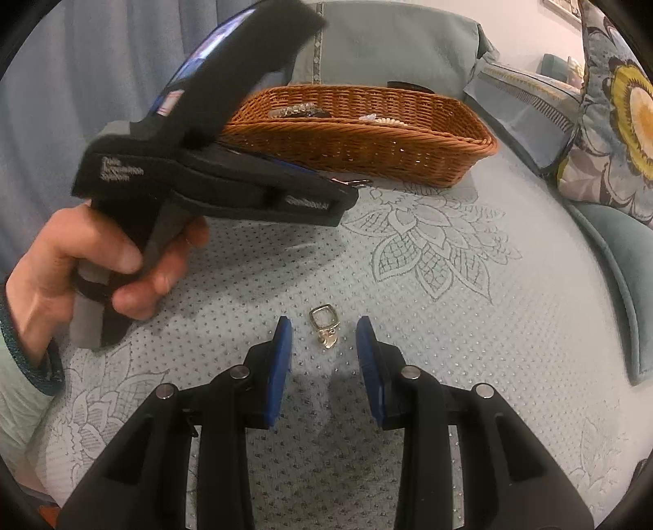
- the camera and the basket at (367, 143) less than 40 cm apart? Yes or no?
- yes
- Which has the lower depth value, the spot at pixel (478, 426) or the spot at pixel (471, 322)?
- the spot at pixel (478, 426)
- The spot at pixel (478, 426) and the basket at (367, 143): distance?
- 20.2 cm
